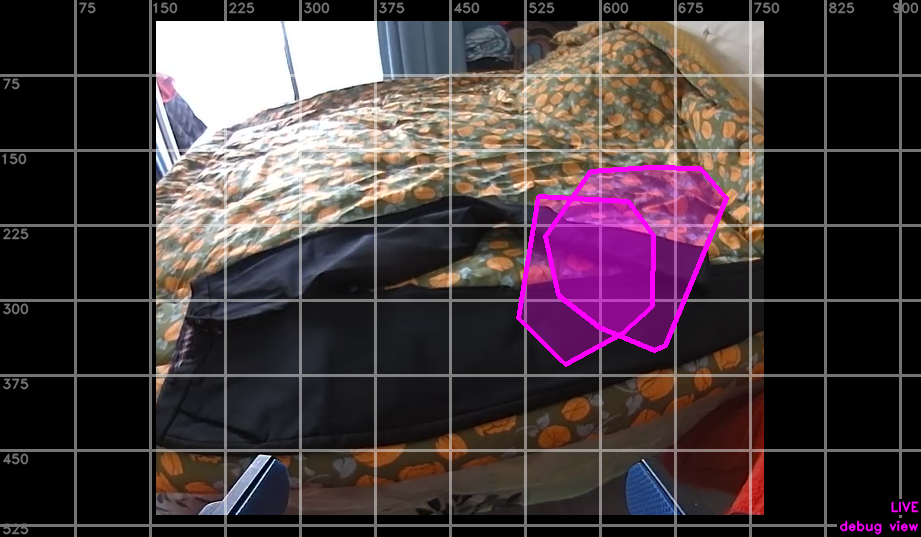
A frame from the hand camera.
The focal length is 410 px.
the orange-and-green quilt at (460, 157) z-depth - 0.994 m
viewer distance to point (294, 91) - 2.595 m
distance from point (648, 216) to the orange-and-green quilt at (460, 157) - 0.480 m
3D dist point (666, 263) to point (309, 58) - 2.809 m
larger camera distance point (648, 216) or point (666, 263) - point (648, 216)
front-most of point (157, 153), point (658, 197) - point (658, 197)
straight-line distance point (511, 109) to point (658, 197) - 0.749 m
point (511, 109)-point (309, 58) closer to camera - point (511, 109)
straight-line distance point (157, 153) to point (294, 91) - 1.120 m
